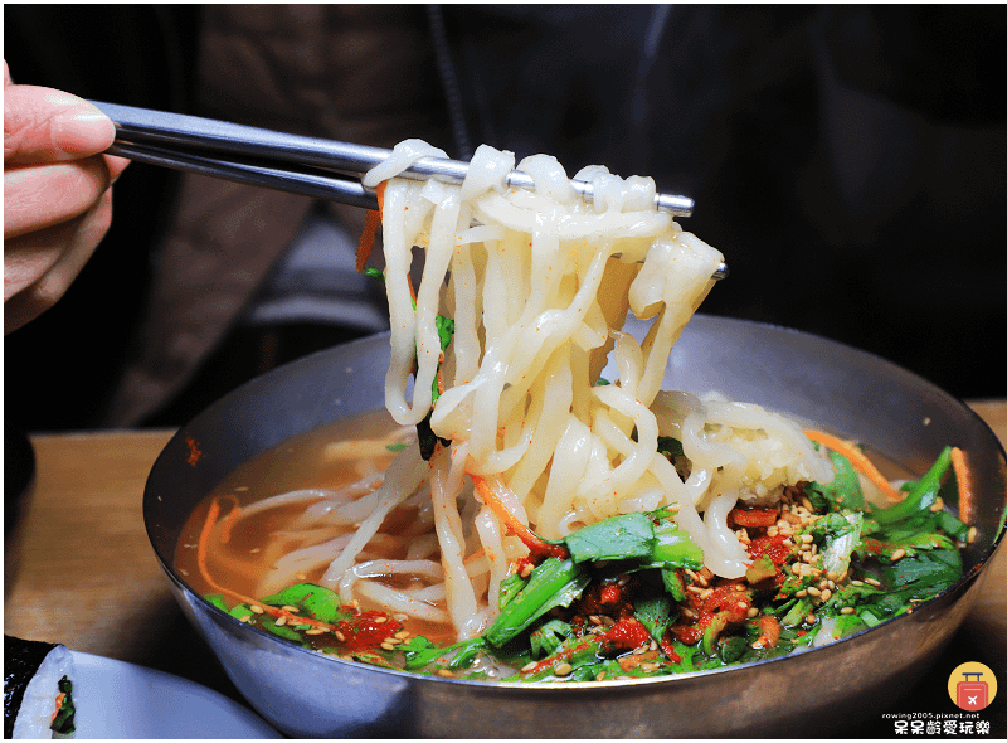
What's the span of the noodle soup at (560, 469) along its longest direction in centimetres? 16.5 cm
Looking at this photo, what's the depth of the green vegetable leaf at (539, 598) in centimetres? 23.5 cm
